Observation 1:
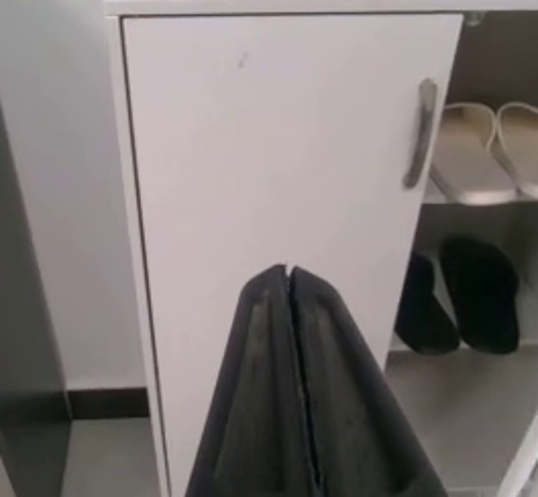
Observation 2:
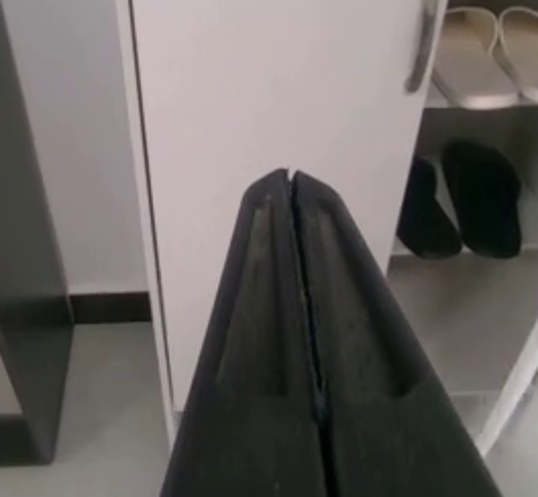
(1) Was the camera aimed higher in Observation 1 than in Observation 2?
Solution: yes
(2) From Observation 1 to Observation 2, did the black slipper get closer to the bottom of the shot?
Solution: no
